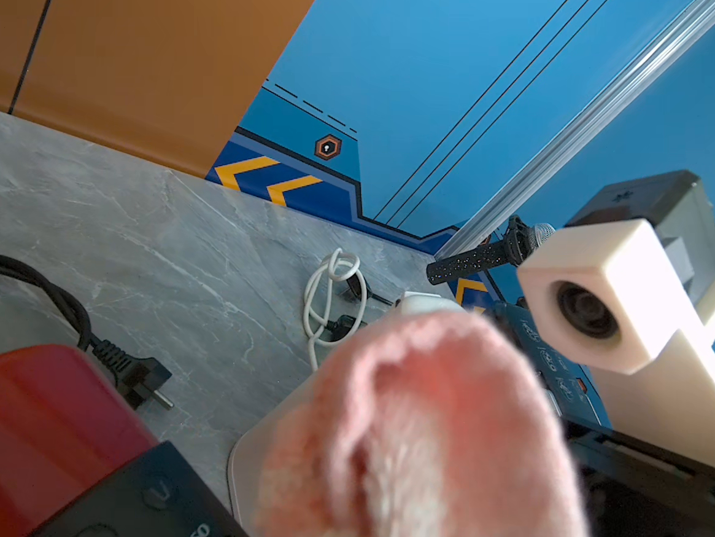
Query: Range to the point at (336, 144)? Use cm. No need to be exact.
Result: It's about 69 centimetres away.
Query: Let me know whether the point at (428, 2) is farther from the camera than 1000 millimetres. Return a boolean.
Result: False
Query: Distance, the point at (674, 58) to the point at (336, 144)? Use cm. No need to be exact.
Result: Around 69 centimetres, point to point.
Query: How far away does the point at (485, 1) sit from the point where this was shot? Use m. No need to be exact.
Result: 0.58 metres, roughly.
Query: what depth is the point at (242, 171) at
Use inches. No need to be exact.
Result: Maybe 27 inches.
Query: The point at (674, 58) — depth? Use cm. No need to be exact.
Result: The camera is 72 centimetres from the point at (674, 58).
